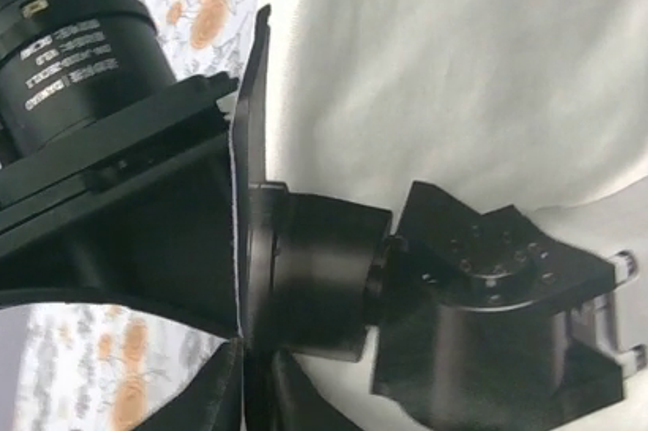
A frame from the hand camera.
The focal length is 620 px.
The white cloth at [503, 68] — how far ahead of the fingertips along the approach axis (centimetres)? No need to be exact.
The white cloth at [503, 68]: 8 cm.
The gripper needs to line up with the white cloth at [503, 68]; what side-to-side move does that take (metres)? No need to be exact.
Approximately 0.07 m to the right.
